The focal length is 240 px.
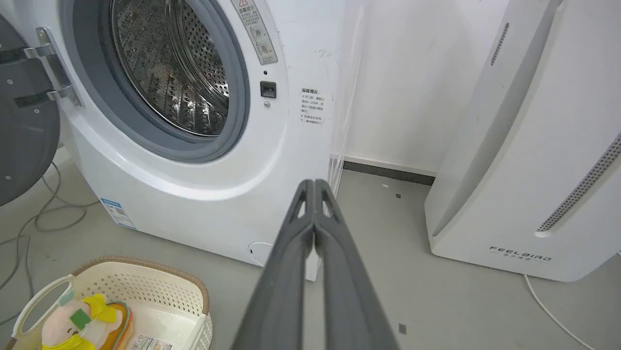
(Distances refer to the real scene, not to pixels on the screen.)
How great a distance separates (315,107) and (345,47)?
0.259 ft

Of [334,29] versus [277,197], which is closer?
[334,29]

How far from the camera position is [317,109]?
31.5 cm

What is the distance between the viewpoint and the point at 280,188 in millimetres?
417

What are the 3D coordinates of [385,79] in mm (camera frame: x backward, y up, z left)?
(-753, 295, -241)

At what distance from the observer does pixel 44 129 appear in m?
0.42

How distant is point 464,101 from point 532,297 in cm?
57.1

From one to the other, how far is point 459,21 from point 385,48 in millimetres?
195

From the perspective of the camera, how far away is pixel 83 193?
839 mm

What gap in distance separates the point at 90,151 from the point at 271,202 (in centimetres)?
42.5

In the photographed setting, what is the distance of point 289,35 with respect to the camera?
0.886 ft

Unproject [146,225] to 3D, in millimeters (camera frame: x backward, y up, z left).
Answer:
(-646, -144, 447)

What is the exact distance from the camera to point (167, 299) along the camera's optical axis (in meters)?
0.53

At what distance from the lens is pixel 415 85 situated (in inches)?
29.11

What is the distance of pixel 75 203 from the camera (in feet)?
2.62

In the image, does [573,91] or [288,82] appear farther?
[573,91]

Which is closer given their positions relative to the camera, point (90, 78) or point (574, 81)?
point (574, 81)
